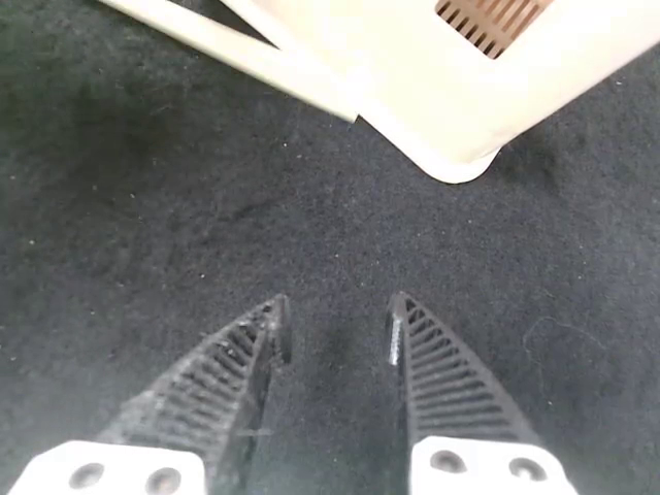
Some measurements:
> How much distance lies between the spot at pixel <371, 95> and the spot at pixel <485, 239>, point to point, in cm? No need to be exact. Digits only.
7
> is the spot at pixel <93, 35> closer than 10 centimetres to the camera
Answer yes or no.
No
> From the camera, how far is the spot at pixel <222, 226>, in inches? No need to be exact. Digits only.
6
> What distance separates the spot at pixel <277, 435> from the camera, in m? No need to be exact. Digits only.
0.14
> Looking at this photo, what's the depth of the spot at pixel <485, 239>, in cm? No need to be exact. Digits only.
17
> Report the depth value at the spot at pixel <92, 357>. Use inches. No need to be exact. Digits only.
6
